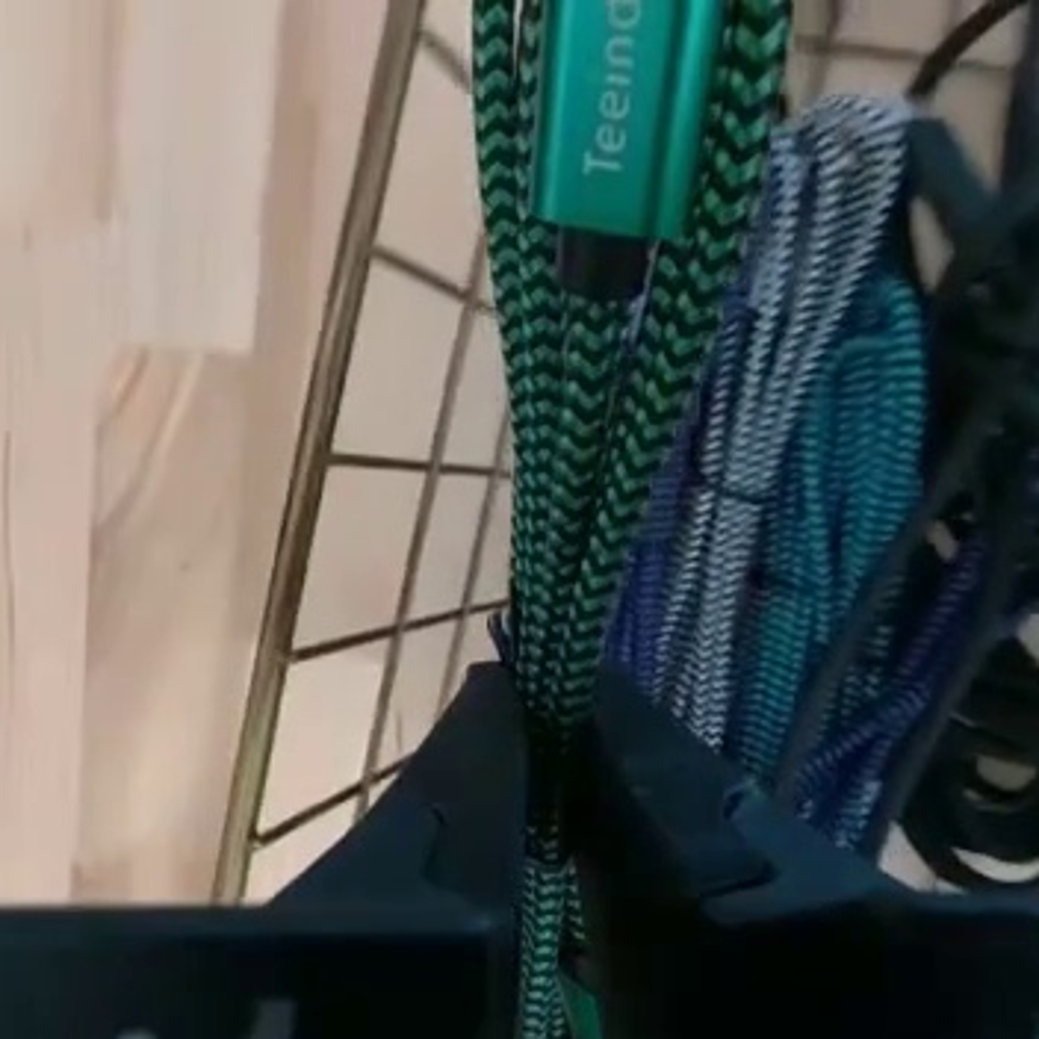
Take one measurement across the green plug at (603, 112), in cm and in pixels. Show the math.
Real size: about 1.2 cm
Edges: (541, 105), (697, 123)
Size in pixels = sqrt((697 - 541)^2 + (123 - 105)^2) = 157 px
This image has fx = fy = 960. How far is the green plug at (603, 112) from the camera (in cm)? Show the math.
Depth = focal length * real size / size in pixels = 960 * 1.2 / 157 = 7.3 cm
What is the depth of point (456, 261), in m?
0.252
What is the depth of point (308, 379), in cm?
26.4
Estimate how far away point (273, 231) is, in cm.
26.2
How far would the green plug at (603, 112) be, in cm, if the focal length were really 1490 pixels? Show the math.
Depth = focal length * real size / size in pixels = 1490 * 1.2 / 157 = 11.4 cm
